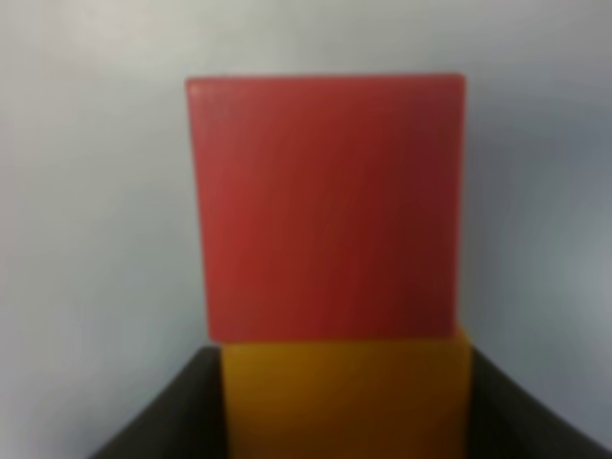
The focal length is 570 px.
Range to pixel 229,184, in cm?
8.7 centimetres
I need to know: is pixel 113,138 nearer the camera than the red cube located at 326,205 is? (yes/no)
no
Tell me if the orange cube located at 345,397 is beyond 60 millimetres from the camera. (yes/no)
yes
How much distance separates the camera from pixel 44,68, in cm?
10.8 centimetres
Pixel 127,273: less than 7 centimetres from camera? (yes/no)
no
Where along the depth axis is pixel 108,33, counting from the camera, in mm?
107 millimetres
